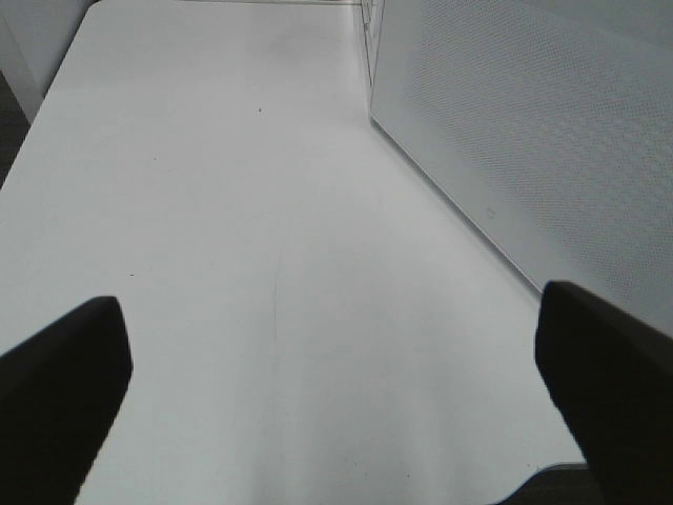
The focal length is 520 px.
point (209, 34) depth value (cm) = 63.3
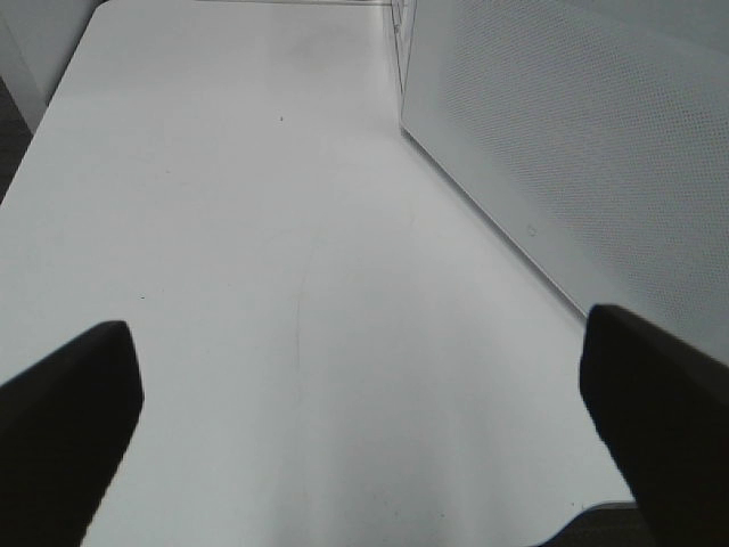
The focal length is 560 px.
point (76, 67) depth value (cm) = 58.4
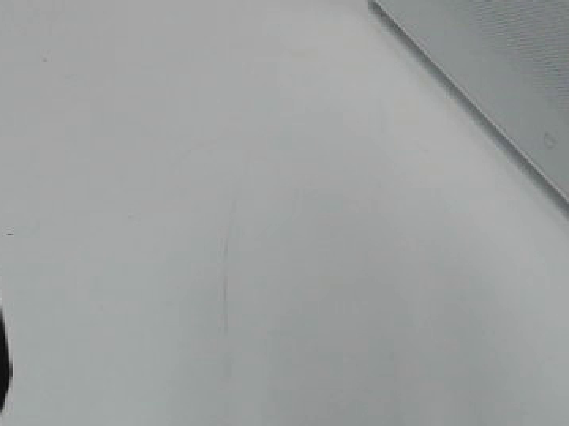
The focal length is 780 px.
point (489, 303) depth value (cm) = 40.9
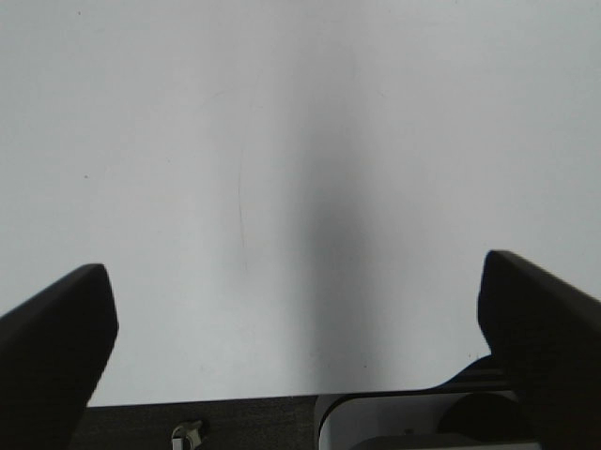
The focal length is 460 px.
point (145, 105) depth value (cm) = 35.7
